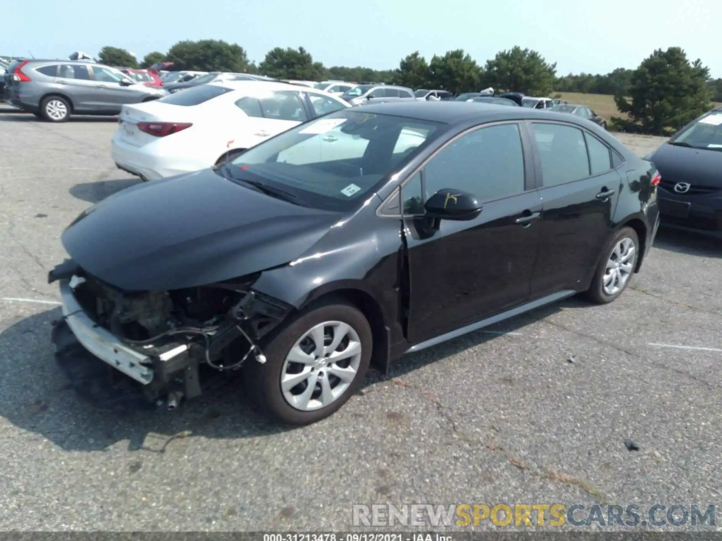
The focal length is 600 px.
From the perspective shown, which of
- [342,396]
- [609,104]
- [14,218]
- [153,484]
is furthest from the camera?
[609,104]

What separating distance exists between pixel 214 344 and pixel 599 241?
10.9 ft

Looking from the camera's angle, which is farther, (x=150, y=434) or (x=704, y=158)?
(x=704, y=158)

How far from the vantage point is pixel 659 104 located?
3060cm

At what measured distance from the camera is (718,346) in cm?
464

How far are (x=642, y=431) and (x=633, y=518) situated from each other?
0.78 meters

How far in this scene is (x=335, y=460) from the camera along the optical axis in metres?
3.02

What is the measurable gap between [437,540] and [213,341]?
4.41 ft

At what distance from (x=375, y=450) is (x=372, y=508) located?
410 mm

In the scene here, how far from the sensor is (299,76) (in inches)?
1854

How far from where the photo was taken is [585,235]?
4.64 m

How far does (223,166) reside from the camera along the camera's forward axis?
4.36 meters

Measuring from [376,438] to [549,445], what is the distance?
3.08 feet

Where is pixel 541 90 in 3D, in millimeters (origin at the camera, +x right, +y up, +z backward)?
(12389, 12350, -41175)

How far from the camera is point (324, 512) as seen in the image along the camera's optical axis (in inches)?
106

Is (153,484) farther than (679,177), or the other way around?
(679,177)

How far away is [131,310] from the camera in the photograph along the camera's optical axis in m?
2.92

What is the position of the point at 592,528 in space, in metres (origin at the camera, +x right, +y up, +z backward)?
(1.06, -1.18, -2.74)

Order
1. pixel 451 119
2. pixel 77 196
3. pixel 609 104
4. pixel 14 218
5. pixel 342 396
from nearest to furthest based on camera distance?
pixel 342 396 → pixel 451 119 → pixel 14 218 → pixel 77 196 → pixel 609 104

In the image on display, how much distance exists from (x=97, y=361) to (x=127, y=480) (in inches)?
30.8

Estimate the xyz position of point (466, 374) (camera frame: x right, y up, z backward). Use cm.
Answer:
(69, -68, -393)

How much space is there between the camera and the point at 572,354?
435cm

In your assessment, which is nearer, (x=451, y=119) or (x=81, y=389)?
(x=81, y=389)
